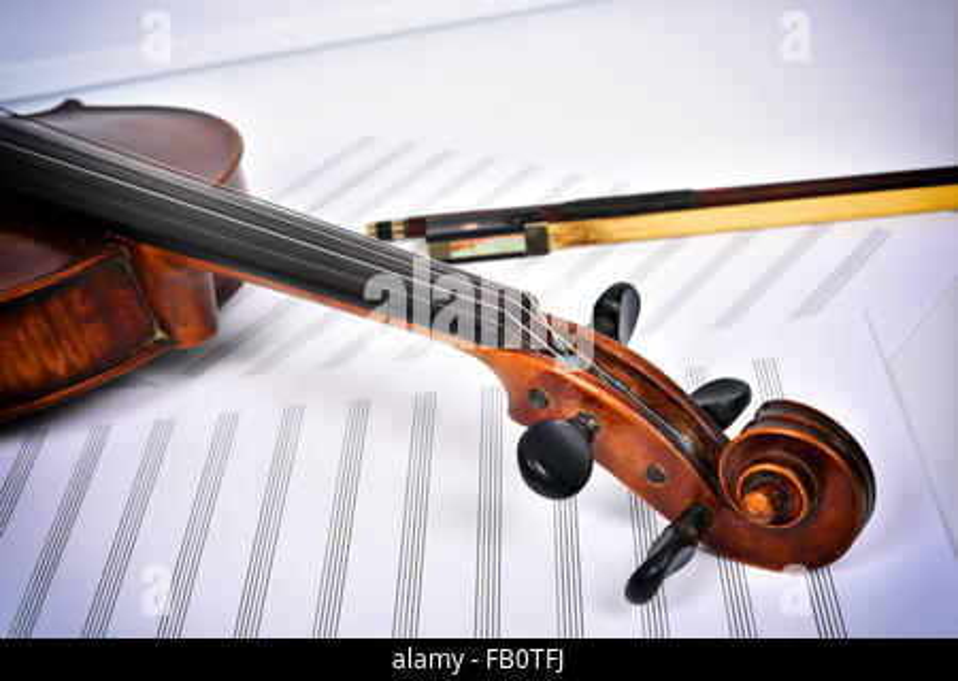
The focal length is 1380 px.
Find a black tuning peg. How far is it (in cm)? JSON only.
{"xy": [669, 554], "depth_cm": 34.6}
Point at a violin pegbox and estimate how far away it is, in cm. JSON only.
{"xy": [684, 450], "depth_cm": 36.3}
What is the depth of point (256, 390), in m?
0.455
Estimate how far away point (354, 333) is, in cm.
47.7
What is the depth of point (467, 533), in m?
0.395
